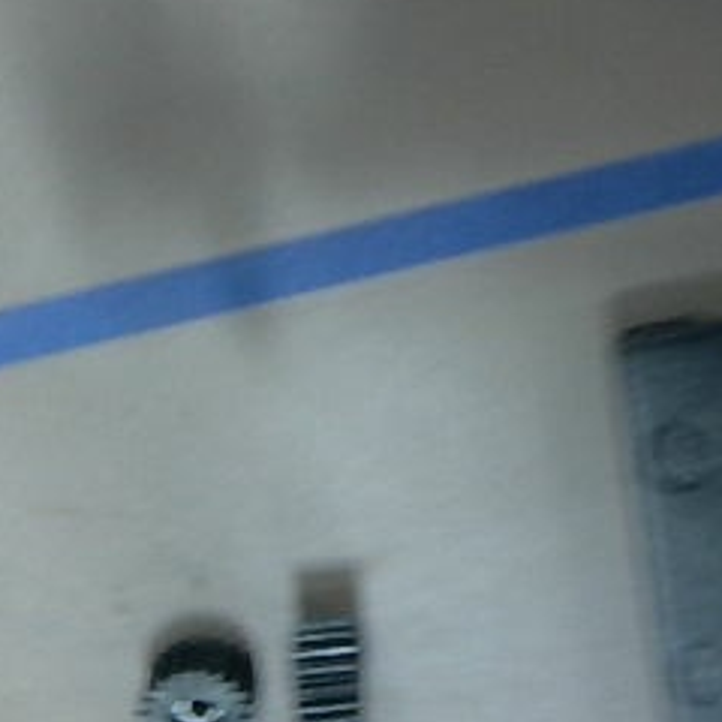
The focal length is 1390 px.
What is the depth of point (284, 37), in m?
0.226
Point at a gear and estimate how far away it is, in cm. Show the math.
Pixel: (203, 696)
Edge pixels: (142, 700), (254, 700)
Span in pixels = 254 - 142 = 112 px
True span: about 2.1 cm
Depth = focal length * true span / span in pixels = 1390 * 2.1 / 112 = 26.1 cm
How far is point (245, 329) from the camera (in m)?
0.242
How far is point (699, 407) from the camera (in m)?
0.239
